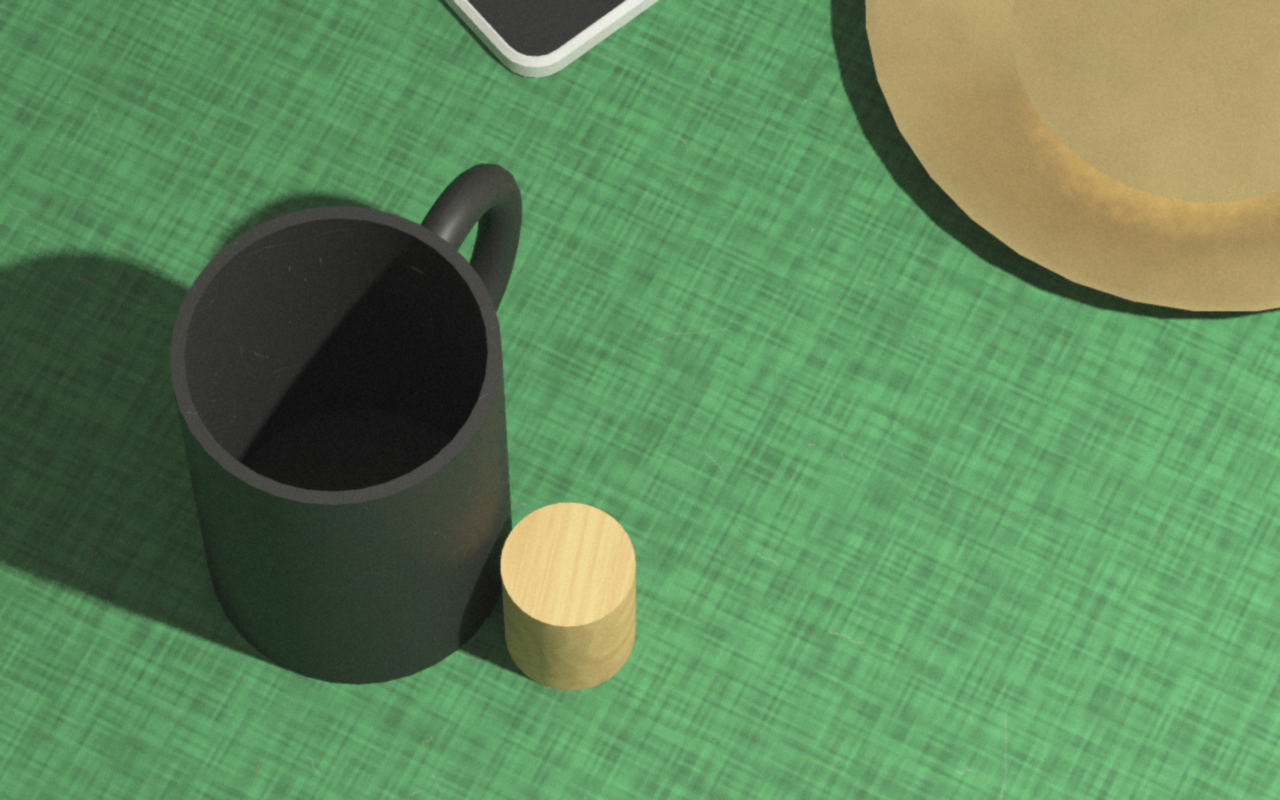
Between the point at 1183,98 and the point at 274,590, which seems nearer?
the point at 274,590

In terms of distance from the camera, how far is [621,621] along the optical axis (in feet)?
3.669

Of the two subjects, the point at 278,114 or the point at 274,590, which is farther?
the point at 278,114

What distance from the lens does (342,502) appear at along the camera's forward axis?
3.447 feet

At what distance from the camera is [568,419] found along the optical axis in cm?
116.9

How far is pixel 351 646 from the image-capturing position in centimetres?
112.0

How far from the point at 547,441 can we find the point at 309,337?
69 millimetres

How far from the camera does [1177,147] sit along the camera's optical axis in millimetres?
1194

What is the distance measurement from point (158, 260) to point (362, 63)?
0.231 ft

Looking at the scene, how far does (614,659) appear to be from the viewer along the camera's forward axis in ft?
3.719

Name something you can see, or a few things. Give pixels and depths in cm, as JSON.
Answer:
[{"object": "cylinder", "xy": [569, 596], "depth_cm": 110.9}]

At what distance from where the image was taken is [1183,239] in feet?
3.860

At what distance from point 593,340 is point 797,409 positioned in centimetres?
5.1

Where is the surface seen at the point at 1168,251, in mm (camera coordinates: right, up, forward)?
(123, 34, 1173)

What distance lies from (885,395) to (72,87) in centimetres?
20.9

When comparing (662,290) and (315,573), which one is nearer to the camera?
(315,573)

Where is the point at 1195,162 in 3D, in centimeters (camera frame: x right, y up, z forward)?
(13.1, 5.6, 119.3)

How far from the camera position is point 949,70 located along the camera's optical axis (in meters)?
1.194
